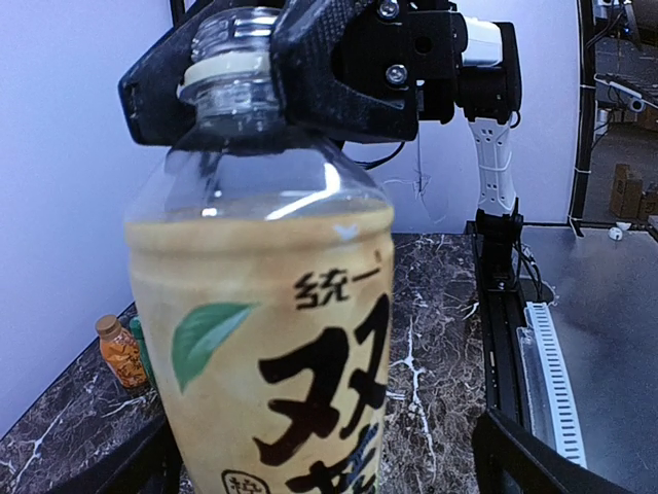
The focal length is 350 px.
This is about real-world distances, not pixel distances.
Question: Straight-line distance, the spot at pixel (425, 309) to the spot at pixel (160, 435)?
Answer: They're about 55 centimetres apart.

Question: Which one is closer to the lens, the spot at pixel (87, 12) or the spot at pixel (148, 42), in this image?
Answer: I'd say the spot at pixel (87, 12).

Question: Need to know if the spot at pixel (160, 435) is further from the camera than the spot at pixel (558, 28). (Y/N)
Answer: N

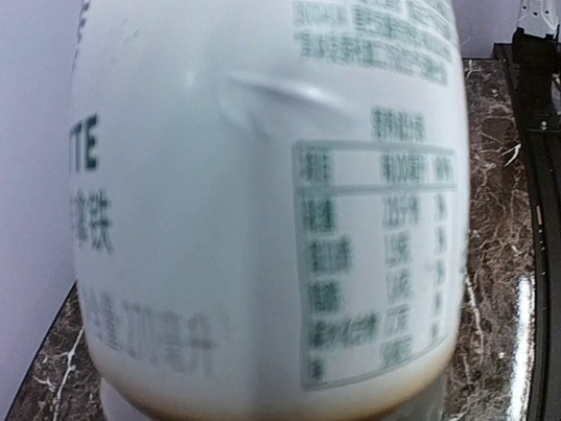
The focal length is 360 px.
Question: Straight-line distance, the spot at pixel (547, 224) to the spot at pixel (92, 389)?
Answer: They're about 66 centimetres apart.

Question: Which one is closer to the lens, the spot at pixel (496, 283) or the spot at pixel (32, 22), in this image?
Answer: I'd say the spot at pixel (496, 283).

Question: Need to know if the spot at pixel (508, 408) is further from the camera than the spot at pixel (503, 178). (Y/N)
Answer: N

